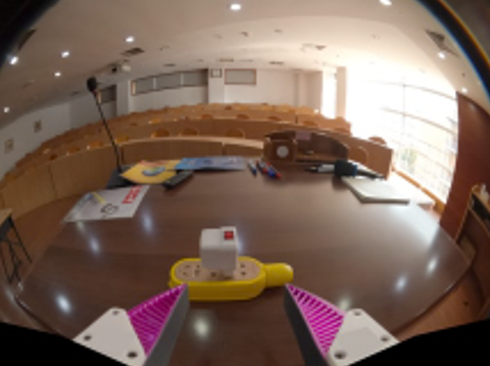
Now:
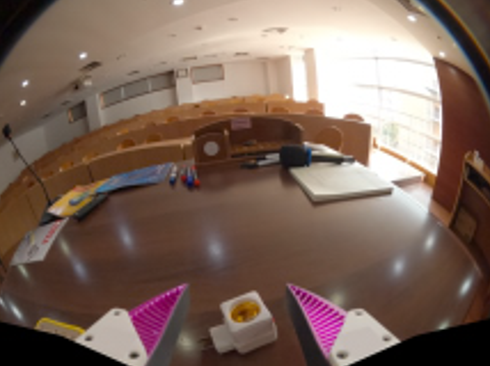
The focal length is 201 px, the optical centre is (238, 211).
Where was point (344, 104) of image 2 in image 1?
[369, 125]
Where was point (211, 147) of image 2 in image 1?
[282, 151]
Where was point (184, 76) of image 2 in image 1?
[218, 76]
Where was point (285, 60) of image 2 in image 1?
[317, 75]
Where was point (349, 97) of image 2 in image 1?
[374, 119]
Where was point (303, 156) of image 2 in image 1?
[351, 169]
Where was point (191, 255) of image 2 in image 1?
[299, 219]
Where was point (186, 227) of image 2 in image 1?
[286, 203]
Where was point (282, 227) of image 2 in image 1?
[348, 211]
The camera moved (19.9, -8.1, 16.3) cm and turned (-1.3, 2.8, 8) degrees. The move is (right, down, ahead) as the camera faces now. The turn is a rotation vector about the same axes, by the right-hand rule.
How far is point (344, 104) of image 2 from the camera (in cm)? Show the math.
Match in image 1: (369, 125)
Lens distortion: too large to triangulate
Estimated depth ≈ 459.3 cm
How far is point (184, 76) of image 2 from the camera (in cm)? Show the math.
Match in image 1: (218, 76)
Lens distortion: too large to triangulate
Estimated depth ≈ 585.0 cm
